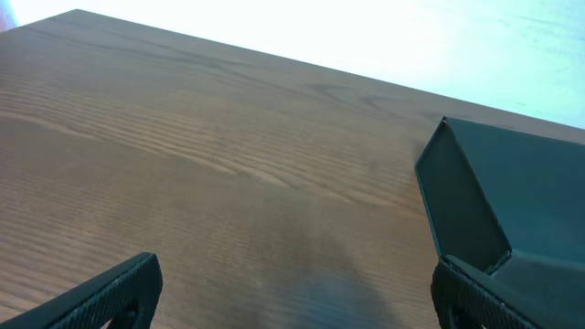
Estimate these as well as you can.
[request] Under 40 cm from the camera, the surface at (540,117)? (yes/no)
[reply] No
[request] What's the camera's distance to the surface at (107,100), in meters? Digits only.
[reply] 0.391
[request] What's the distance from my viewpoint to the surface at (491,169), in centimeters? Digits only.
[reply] 27.1
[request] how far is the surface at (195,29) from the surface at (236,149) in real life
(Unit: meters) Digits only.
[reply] 0.376
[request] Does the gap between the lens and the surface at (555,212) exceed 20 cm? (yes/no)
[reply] Yes
